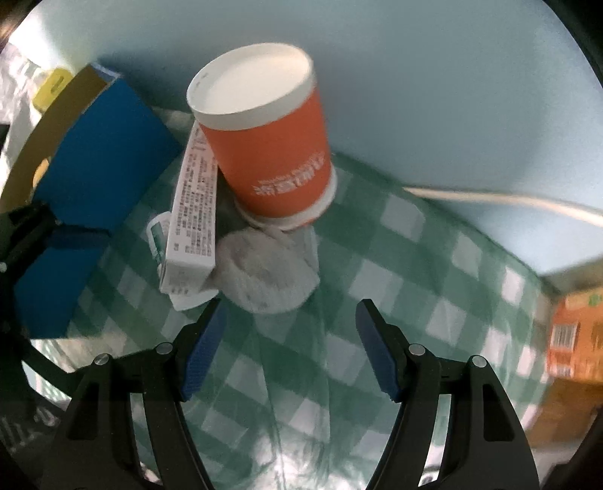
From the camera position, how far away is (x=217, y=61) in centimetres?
9.4

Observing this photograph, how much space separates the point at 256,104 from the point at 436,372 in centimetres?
12.7

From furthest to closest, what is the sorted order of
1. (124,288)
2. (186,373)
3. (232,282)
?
(124,288), (232,282), (186,373)

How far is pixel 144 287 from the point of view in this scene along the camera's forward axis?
18.7 cm

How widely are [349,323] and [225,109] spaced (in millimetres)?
165

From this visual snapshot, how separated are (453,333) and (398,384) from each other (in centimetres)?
14.6

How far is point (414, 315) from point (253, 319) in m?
0.132

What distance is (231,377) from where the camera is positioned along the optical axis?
0.167m

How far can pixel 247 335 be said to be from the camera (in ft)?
0.573

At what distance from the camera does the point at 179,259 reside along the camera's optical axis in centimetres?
11.5

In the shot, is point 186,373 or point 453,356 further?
point 453,356

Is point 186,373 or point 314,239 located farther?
point 314,239

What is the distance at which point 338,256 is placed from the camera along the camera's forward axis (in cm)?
18.1

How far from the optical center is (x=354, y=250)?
18.2 centimetres

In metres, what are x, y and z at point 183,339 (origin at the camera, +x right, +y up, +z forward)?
(-0.045, -0.036, 0.078)

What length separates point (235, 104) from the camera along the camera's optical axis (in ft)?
0.291

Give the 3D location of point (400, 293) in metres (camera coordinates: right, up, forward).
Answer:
(0.082, -0.037, 0.171)

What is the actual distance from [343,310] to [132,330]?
0.679 feet

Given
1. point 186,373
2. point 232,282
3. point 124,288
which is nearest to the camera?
point 186,373

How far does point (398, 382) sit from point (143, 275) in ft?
0.737

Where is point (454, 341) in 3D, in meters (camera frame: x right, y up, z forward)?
(0.138, -0.083, 0.158)

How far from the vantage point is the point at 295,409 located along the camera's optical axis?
159mm

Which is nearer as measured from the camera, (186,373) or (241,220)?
(186,373)
